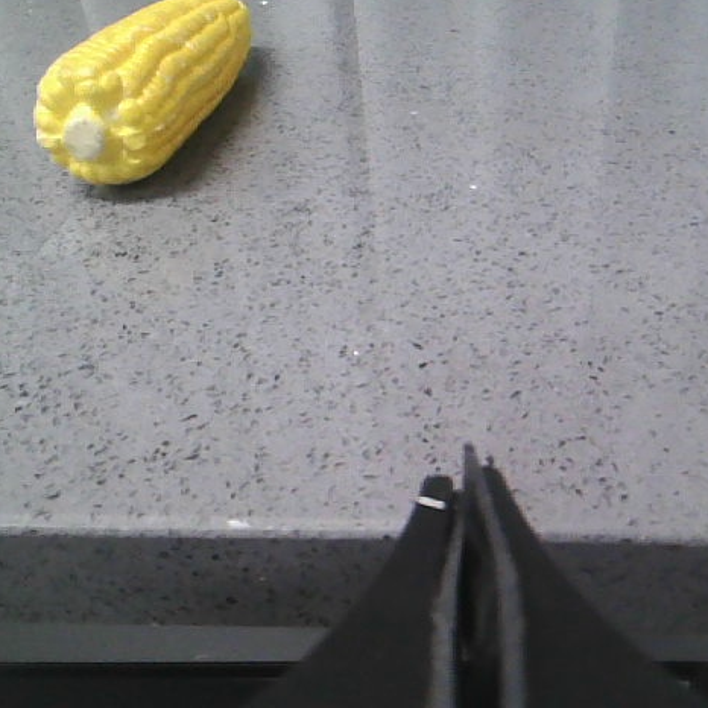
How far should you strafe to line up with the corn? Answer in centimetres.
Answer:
Left 11.8 centimeters.
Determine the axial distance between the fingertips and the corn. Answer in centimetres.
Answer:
18.0 centimeters.
